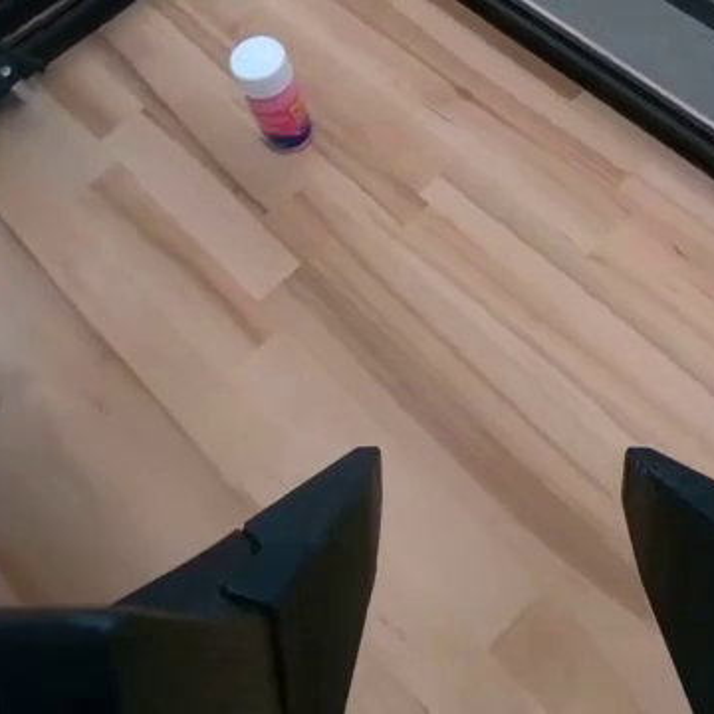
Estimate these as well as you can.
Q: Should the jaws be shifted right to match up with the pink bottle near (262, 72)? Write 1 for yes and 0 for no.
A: 0
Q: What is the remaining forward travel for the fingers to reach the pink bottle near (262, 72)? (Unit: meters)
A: 0.371m
